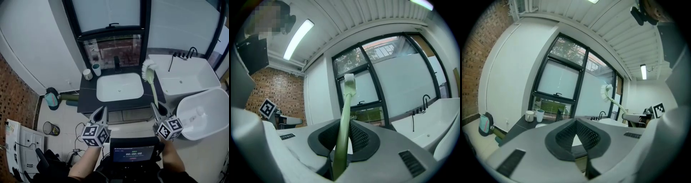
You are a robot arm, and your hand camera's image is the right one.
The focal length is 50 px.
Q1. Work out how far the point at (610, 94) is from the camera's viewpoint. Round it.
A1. 2.1m

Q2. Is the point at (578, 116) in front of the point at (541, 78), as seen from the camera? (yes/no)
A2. No

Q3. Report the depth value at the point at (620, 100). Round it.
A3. 2.4m

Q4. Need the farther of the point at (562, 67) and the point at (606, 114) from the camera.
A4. The point at (606, 114)

